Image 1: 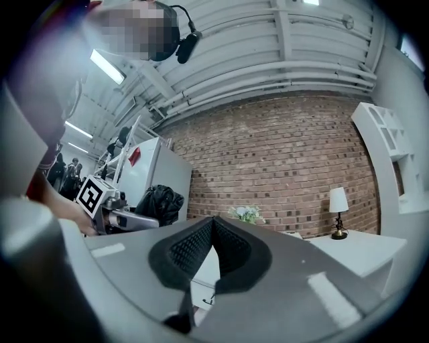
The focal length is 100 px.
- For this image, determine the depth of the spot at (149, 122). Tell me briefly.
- About 185.7 cm.
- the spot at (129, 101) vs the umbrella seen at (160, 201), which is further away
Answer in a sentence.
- The spot at (129, 101) is further.
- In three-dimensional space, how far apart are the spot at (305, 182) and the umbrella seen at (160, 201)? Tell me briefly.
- roughly 107.9 cm
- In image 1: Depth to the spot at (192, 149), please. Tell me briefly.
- About 138.0 cm from the camera.
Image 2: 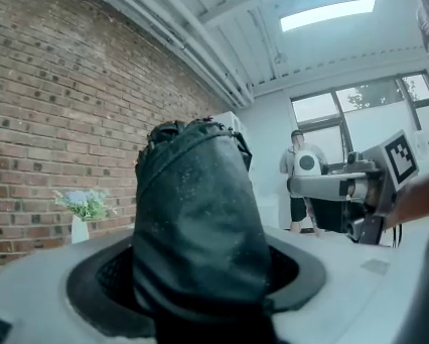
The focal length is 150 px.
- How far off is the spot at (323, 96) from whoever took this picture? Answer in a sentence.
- It's 260.0 cm away.
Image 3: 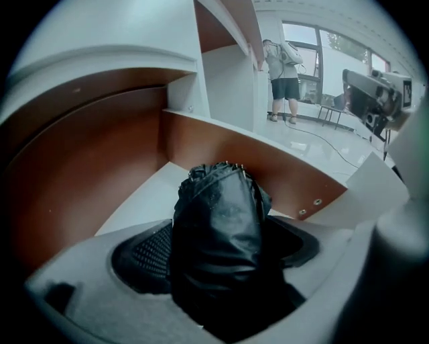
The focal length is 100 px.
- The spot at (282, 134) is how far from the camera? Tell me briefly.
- Looks like 113.4 cm.
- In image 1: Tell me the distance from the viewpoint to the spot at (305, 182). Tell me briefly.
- About 73.1 cm.
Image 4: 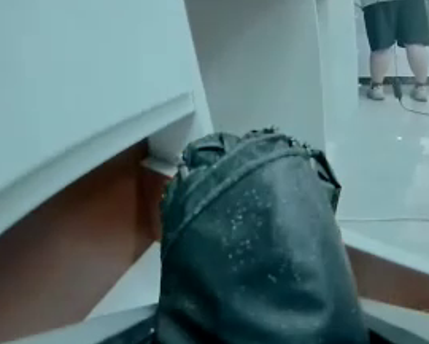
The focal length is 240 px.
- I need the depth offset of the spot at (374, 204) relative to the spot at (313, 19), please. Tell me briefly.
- 18.3 cm.
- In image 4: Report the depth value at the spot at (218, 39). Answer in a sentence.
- I'd say 65.7 cm.
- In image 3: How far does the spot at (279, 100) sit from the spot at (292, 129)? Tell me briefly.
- Around 65.6 cm.
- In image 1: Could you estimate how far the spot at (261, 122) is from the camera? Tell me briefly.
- About 109.3 cm from the camera.
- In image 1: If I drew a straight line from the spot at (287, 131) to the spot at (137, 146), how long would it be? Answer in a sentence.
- I get 152.1 cm.
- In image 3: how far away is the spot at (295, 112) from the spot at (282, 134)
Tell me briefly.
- Just about 91.9 cm.
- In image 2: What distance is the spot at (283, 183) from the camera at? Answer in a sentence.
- Its depth is about 271.4 cm.
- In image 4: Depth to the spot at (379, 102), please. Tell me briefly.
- 164.6 cm.
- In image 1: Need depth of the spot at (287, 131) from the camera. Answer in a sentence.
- It's roughly 93.6 cm from the lens.
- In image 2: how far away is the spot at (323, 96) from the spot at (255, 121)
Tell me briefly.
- ~156.0 cm
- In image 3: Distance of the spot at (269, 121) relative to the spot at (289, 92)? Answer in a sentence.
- I'd say 65.3 cm.
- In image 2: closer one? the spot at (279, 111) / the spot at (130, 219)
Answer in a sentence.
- The spot at (130, 219) is the nearer one.
